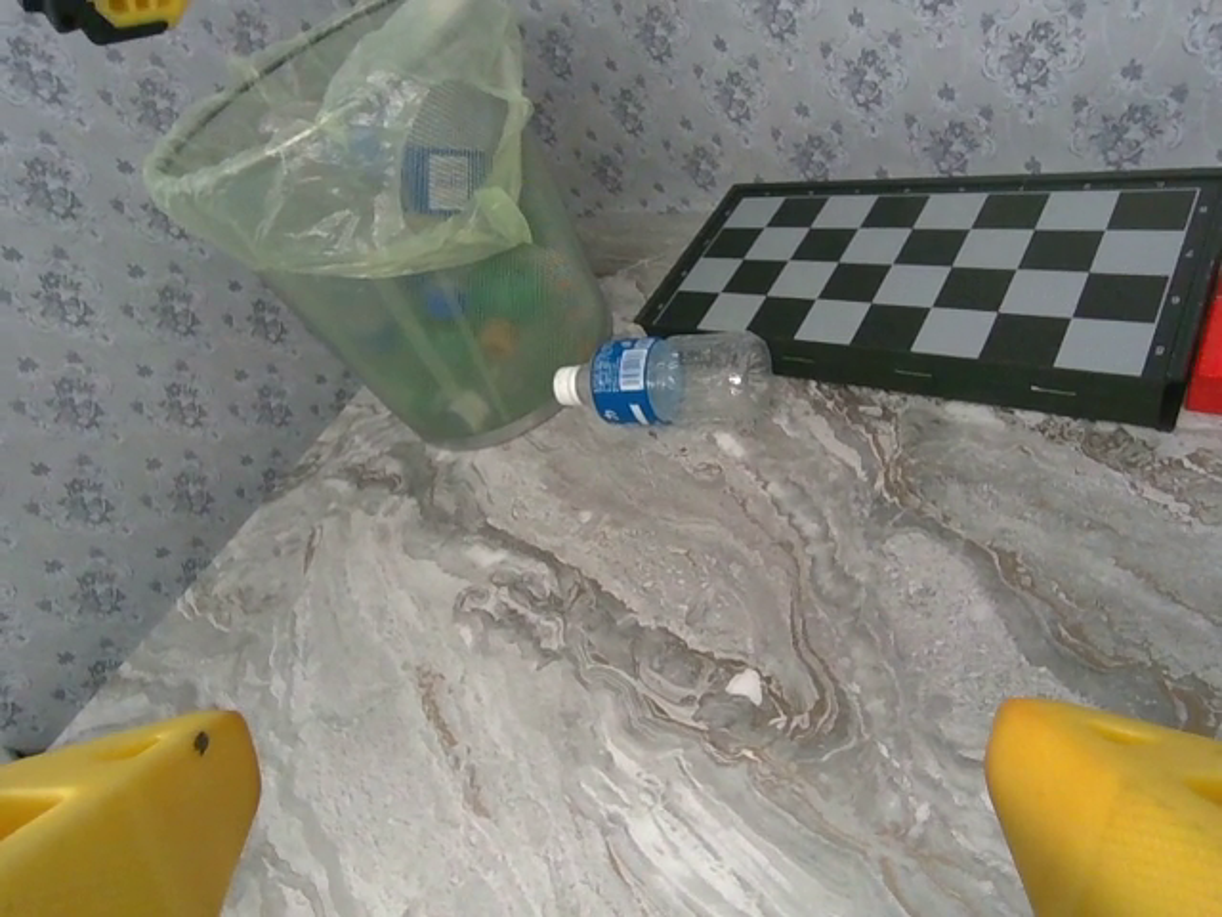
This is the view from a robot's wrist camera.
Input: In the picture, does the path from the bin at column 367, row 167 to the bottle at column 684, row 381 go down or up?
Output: down
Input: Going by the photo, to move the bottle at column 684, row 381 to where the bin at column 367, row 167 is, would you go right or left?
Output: left
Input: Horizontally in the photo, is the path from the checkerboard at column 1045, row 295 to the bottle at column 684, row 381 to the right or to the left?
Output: left
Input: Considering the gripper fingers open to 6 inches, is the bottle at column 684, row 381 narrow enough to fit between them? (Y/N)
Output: Y.
